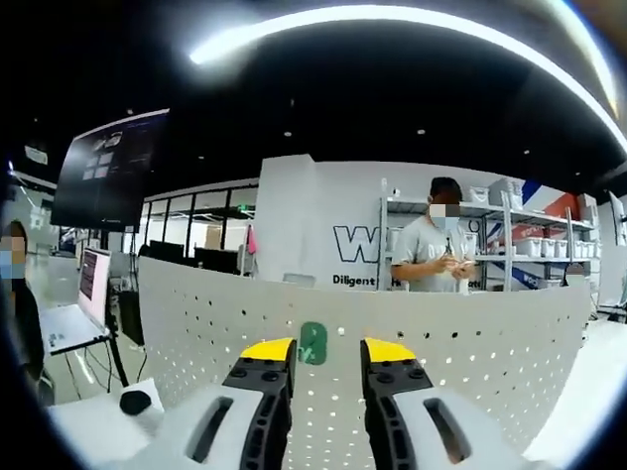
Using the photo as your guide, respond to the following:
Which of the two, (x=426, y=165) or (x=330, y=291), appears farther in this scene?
(x=426, y=165)

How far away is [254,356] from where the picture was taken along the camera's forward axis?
80mm

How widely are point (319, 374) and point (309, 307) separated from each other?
0.228 ft

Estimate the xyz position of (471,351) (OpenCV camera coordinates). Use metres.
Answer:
(0.143, 0.106, 0.128)

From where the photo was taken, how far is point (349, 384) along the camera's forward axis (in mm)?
159

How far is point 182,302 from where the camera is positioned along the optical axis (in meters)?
0.233

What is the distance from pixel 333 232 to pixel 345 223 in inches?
7.45

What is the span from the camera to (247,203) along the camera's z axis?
3.688 metres

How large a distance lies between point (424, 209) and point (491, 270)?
1.410 m

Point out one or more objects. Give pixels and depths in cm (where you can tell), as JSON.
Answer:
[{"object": "plate", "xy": [471, 346], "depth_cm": 12.9}, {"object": "person", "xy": [433, 252]}]

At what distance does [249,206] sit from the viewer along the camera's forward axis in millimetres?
3630

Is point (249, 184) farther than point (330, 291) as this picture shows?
Yes

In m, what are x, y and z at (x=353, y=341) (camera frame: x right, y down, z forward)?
(0.034, 0.093, 0.164)

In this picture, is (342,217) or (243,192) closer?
(342,217)

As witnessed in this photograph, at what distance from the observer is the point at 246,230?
8.682 ft

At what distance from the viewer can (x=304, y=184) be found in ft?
9.060

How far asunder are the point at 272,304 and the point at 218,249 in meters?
3.909

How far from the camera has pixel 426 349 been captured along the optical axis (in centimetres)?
14.3
